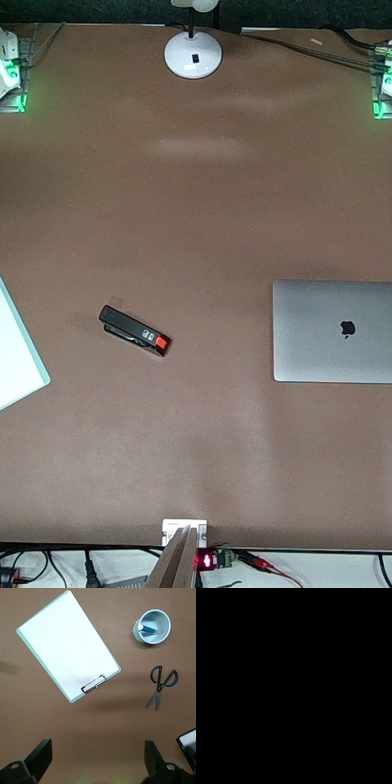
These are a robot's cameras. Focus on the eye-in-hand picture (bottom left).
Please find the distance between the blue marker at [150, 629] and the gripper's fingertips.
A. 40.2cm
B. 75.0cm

A

